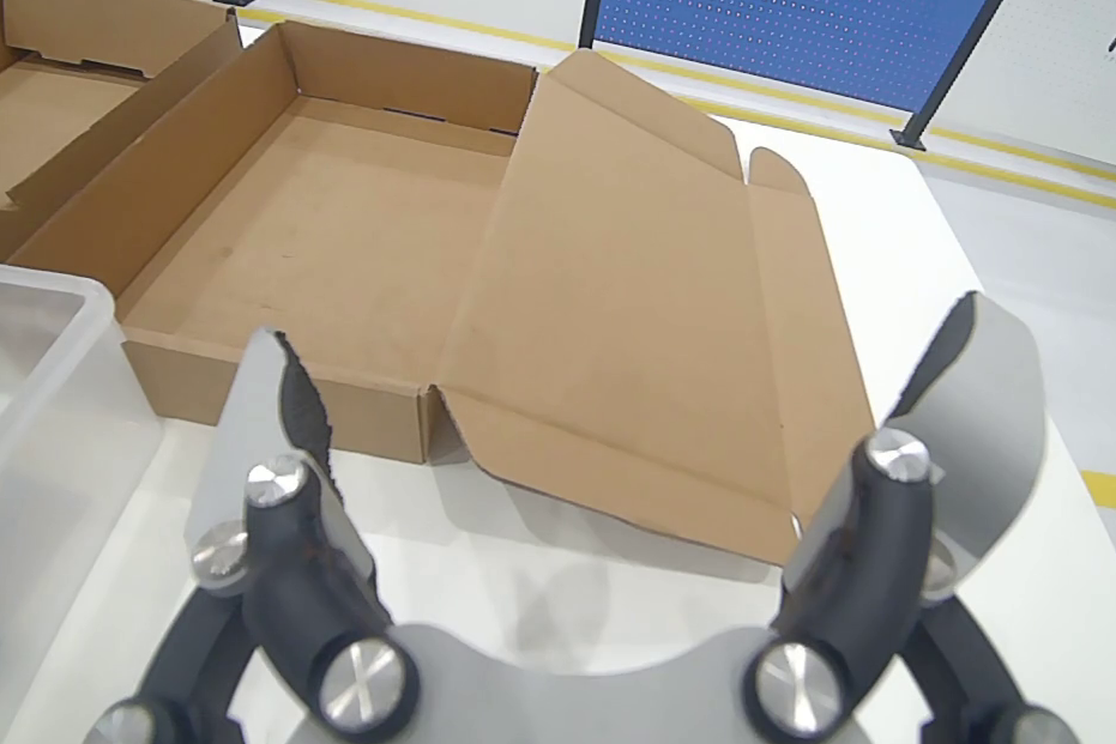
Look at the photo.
Question: What's the end-to-end length of the cardboard box @ (x=621, y=314) (centimetres)? Leave out the unit.
Answer: 48.1

Question: Compute the depth of the cardboard box @ (x=621, y=314) in camera coordinates. Answer in centimetres. Leave out the unit.
Answer: 33.6

